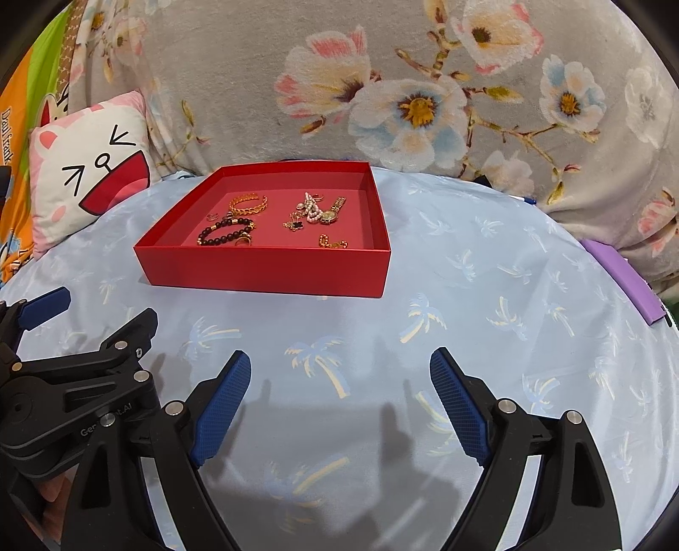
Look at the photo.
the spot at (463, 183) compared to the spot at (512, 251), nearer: the spot at (512, 251)
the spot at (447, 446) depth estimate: 12.4 centimetres
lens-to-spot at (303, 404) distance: 14.6 centimetres
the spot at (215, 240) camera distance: 27.6 centimetres
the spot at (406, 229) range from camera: 31.5 centimetres
